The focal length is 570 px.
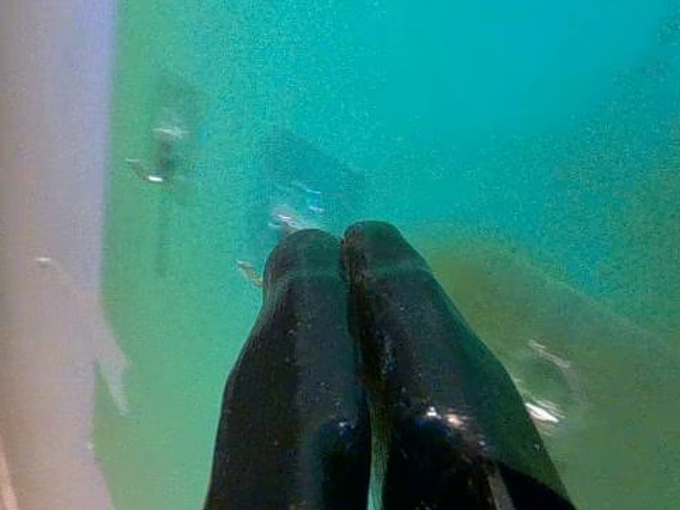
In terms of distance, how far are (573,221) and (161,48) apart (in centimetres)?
19.2

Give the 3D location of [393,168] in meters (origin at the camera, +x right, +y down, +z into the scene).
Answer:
(0.012, -0.020, 0.131)

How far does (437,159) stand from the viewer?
0.121 m

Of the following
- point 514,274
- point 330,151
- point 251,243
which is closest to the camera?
point 514,274

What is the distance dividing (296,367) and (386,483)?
0.057 feet

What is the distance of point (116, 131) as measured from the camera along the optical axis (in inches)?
11.53

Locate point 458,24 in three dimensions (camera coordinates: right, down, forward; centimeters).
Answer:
(2.3, -4.6, 11.2)

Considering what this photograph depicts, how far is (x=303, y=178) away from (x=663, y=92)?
0.306 feet

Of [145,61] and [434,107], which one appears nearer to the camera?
[434,107]

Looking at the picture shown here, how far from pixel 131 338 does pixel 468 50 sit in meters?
0.265

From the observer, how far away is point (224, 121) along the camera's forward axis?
193 millimetres

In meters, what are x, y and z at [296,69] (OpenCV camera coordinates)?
(-0.012, -0.052, 0.155)

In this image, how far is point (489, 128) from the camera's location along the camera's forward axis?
111 millimetres

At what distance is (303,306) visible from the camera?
71mm

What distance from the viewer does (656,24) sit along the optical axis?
3.46 inches

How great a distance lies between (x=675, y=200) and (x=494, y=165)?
0.101ft

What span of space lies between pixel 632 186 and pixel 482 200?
0.090 feet

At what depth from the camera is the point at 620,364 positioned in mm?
101

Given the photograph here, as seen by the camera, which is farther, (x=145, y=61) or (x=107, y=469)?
(x=107, y=469)

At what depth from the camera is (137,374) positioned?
0.317 meters

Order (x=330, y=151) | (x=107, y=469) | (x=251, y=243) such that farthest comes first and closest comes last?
(x=107, y=469) → (x=251, y=243) → (x=330, y=151)

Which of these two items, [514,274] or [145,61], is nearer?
[514,274]

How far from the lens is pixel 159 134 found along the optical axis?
242 millimetres
